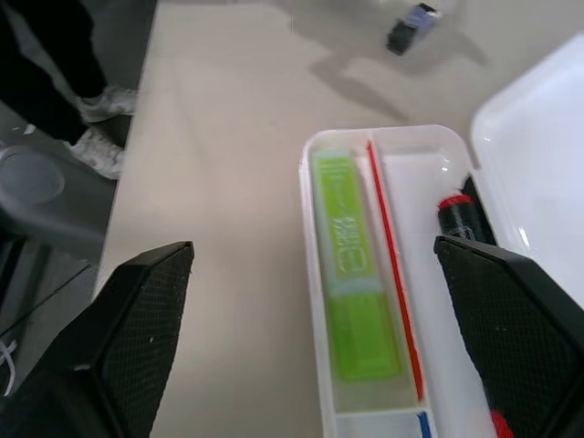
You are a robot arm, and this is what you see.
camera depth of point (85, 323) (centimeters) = 6.1
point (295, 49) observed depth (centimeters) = 23.8
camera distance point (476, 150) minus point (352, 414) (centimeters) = 3.6
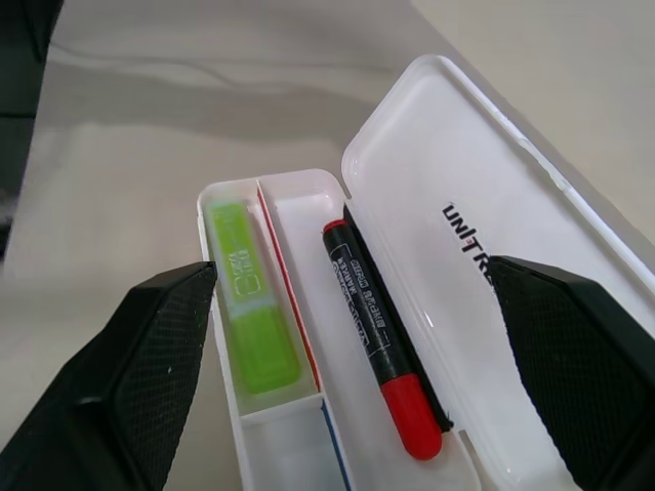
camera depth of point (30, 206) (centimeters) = 22.6
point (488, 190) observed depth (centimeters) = 17.0
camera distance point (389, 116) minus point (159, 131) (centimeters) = -5.9
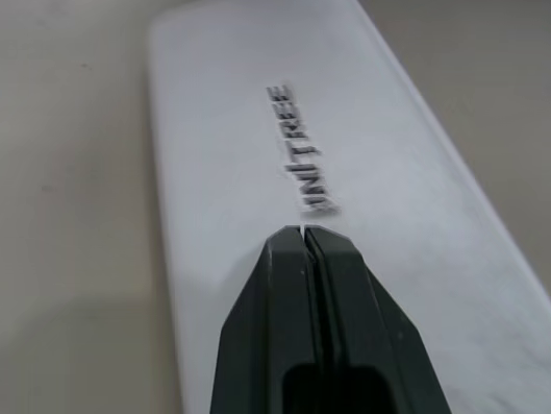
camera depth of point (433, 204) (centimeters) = 10.0
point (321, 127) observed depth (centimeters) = 11.4
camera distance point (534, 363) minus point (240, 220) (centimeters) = -2.5
